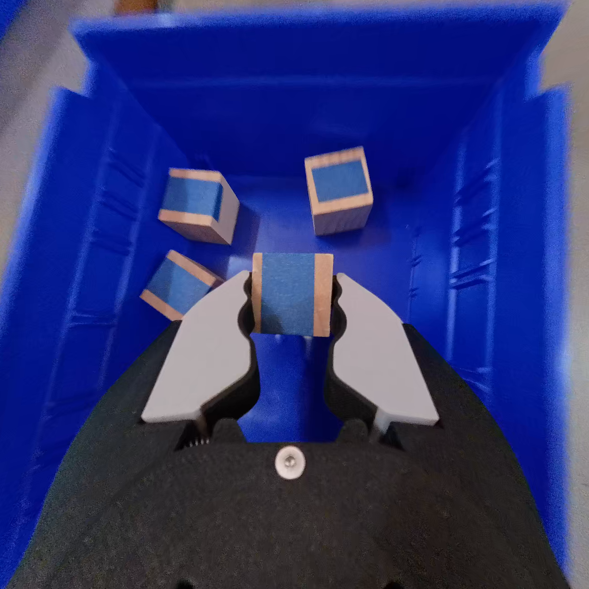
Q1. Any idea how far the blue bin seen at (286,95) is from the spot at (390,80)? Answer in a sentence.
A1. I'd say 5.4 cm.

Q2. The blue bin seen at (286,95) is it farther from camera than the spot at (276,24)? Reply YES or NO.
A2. YES

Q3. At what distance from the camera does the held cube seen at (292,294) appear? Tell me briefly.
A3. Approximately 11.7 cm.

